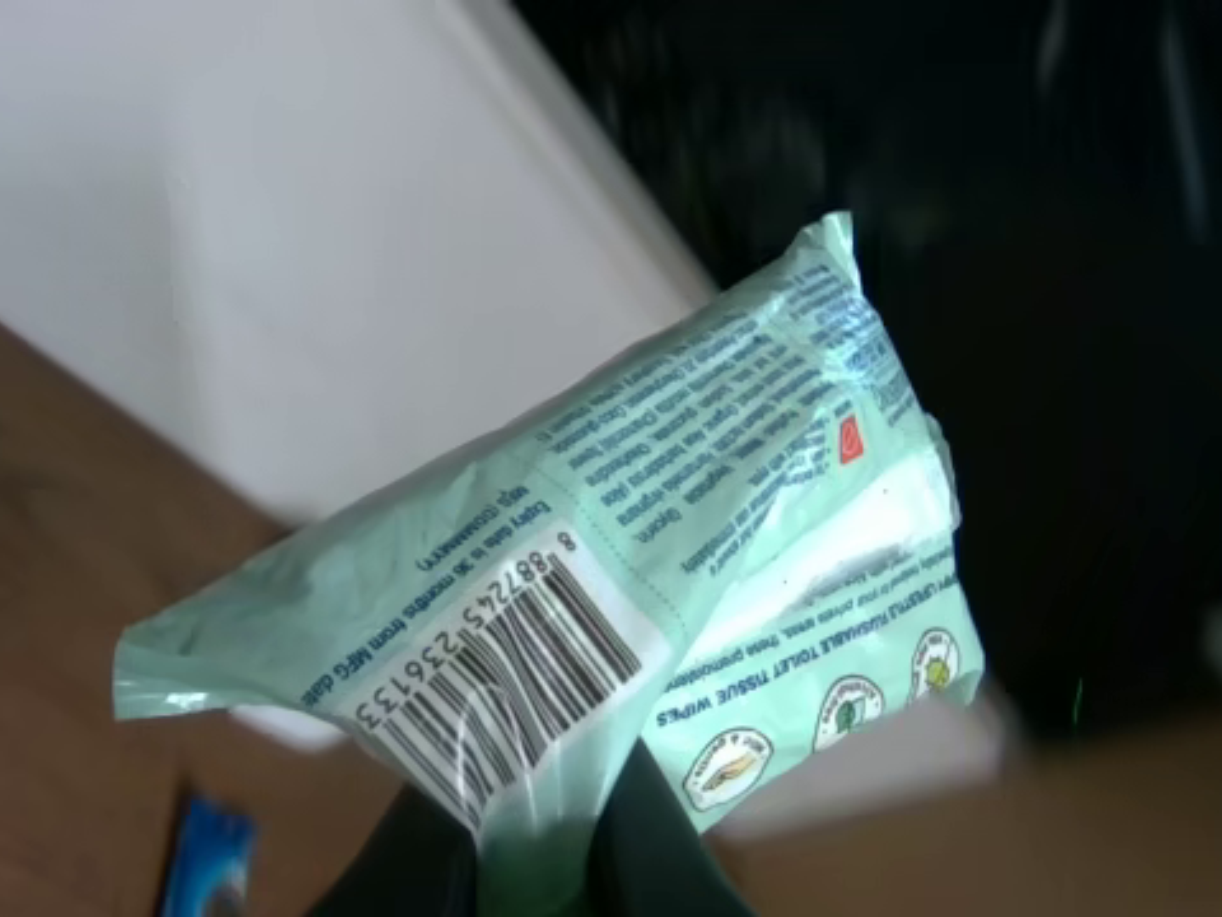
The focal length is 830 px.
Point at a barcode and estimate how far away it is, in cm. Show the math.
Position in the image: (535, 663)
Edge pixels: (414, 771), (593, 601)
Span in pixels = √((593 - 414)² + (771 - 601)²) = 247 px
Physical span ≈ 2.1 cm
Distance from the camera = focal length · physical span / span in pixels = 830 · 2.1 / 247 = 7.1 cm
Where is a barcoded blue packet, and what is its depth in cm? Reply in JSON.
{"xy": [655, 571], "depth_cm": 7.8}
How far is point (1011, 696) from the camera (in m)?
0.89
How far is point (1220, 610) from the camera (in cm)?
80.0
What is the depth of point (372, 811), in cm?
63.1
